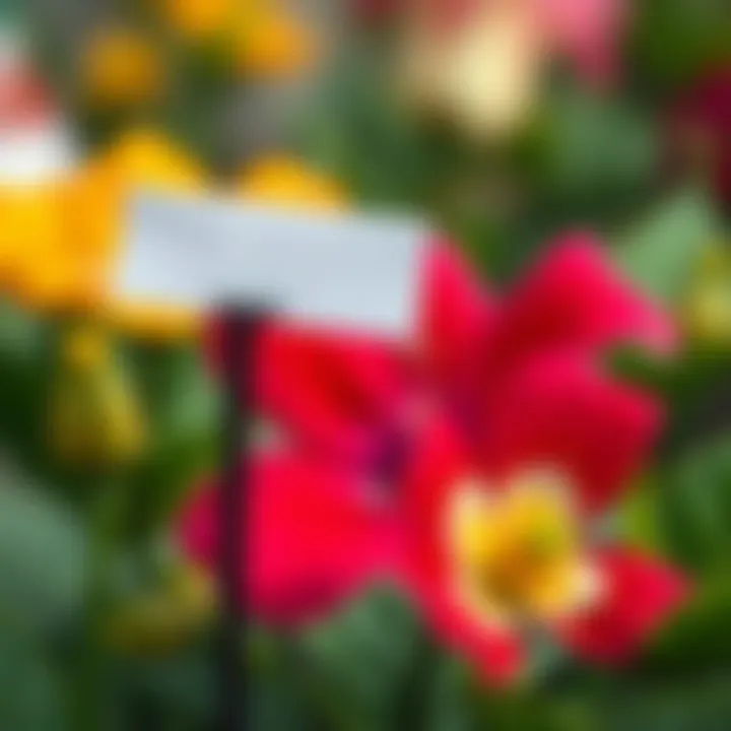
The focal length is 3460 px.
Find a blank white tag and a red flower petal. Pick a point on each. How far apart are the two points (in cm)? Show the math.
Blank white tag: pixel (272, 262), depth ≈ 88.0 cm
Red flower petal: pixel (298, 537), depth ≈ 89.0 cm
Difference across the image ≈ 7.1 cm
Depth difference = 89.0 - 88.0 = 1.0 cm
Straight-line distance = sqrt(difference across the image^2 + depth difference^2) = sqrt(7.1^2 + 1.0^2) = 7.2 cm
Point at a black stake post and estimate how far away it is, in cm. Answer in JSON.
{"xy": [236, 504], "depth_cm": 87.6}
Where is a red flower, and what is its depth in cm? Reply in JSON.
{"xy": [485, 434], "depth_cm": 96.6}
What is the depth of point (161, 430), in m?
1.059
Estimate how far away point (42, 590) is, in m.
0.988
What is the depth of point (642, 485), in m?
1.036
